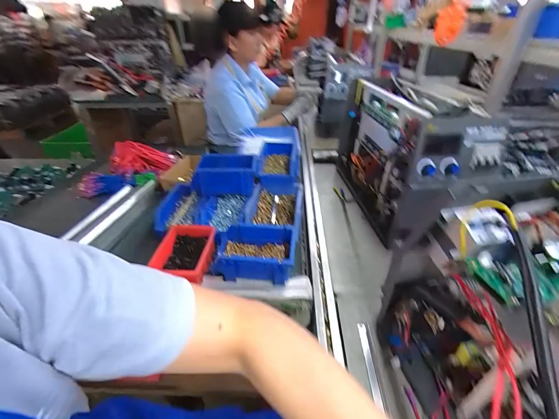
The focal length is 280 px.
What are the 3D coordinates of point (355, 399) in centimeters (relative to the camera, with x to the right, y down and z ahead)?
(6.1, 15.3, 22.2)

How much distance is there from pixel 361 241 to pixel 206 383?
54.7 cm

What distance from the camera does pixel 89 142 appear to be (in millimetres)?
2036

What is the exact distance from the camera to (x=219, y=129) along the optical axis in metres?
1.336

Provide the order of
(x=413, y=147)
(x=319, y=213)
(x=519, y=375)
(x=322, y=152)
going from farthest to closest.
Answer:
(x=322, y=152) → (x=319, y=213) → (x=413, y=147) → (x=519, y=375)

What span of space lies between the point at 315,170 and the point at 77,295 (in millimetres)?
900

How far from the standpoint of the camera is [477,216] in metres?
0.324

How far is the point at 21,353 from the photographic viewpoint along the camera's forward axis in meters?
0.163

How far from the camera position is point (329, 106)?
115.1 centimetres

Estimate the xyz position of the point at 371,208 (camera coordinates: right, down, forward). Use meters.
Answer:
(0.268, -0.003, 0.807)

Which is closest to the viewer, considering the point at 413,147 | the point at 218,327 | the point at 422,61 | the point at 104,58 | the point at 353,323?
the point at 218,327

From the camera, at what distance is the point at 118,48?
2.113 metres

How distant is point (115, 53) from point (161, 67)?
484 millimetres

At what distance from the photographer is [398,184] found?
0.710 m

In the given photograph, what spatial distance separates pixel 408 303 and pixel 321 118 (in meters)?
1.000

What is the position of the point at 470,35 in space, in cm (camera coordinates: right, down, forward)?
(81.2, -73.8, 116.7)

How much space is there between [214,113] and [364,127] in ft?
2.567

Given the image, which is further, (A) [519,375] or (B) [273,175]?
(B) [273,175]

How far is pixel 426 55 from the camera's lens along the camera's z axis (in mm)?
1998

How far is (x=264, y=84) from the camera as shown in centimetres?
146.1

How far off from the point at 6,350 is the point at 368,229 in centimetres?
66.2

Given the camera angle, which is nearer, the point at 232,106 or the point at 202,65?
the point at 232,106
